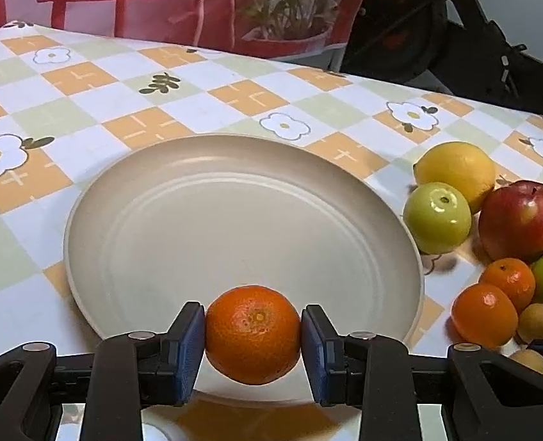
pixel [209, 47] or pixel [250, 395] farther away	pixel [209, 47]
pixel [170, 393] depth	4.0 inches
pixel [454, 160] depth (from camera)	12.7 inches
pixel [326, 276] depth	10.9 inches
